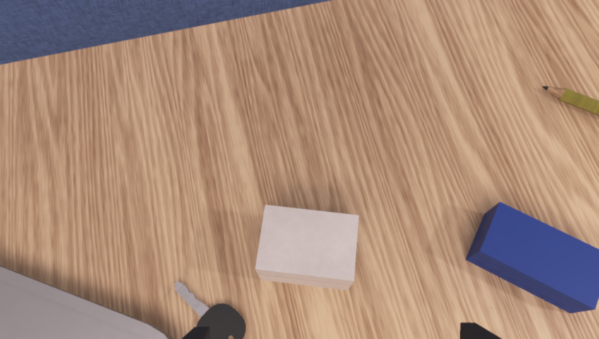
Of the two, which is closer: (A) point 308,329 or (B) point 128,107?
(A) point 308,329

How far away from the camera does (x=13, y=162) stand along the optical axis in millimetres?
315

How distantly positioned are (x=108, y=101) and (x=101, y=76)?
23 millimetres

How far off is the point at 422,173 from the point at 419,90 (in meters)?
0.067

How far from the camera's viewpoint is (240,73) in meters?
0.342

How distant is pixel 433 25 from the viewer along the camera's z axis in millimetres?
358

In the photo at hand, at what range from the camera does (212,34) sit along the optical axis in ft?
1.168

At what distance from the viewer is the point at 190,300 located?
0.276m

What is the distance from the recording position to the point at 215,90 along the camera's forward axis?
1.105 feet

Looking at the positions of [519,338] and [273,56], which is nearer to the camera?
[519,338]

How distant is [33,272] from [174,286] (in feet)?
0.301

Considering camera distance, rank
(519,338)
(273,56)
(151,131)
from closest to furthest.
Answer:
1. (519,338)
2. (151,131)
3. (273,56)

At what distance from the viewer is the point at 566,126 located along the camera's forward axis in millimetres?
323

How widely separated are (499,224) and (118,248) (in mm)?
238

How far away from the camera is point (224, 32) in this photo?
357mm

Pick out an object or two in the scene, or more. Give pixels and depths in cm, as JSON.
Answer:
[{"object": "block", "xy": [307, 247], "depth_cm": 25.3}, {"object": "key", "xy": [215, 316], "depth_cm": 27.2}]

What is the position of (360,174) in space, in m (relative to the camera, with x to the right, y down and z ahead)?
(0.042, 0.003, 0.311)

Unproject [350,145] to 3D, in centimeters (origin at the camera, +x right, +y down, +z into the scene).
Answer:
(3.6, -1.7, 31.9)
